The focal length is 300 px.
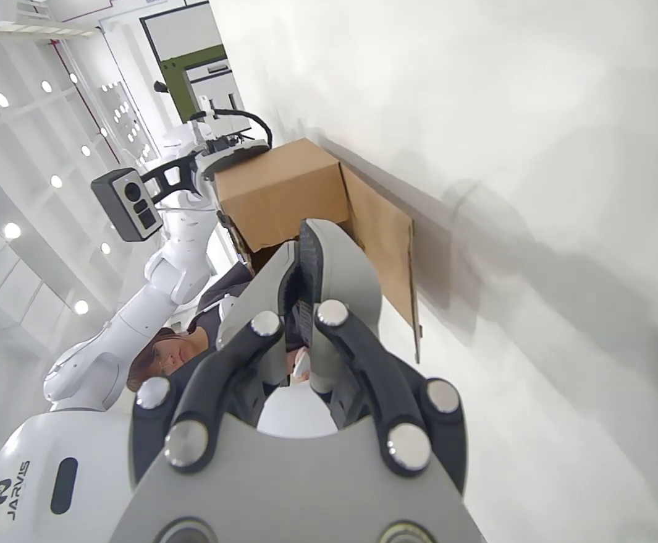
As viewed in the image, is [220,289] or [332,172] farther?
[220,289]

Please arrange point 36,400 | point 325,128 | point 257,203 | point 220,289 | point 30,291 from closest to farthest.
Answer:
point 257,203 → point 325,128 → point 220,289 → point 36,400 → point 30,291

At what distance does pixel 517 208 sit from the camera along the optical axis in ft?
0.293

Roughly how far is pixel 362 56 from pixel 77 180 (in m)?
7.592

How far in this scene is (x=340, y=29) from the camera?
0.135 metres

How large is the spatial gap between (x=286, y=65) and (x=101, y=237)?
737.1 cm

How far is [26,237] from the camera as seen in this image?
4276 millimetres

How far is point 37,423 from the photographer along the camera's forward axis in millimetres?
424

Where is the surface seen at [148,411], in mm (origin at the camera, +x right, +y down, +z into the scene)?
(-42, 32, 67)

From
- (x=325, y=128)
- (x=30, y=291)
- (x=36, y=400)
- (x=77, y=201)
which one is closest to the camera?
(x=325, y=128)

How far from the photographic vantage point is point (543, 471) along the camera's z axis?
13.7 cm

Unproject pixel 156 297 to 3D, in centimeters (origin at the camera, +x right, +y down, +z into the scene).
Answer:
(-36.0, 5.5, 58.8)

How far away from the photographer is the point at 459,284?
139mm

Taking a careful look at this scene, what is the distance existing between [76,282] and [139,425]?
21.938ft

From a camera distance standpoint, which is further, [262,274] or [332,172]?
[332,172]

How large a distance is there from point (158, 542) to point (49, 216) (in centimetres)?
679.6

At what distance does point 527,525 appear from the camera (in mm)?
175

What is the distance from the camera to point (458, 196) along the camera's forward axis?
0.113 meters

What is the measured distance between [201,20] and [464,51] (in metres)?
1.815

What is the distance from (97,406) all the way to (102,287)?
640.6cm

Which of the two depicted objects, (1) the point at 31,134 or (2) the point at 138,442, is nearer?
(2) the point at 138,442

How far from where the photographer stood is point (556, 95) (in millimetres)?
63

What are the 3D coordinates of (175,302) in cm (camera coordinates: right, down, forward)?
(-33.0, 6.6, 61.0)
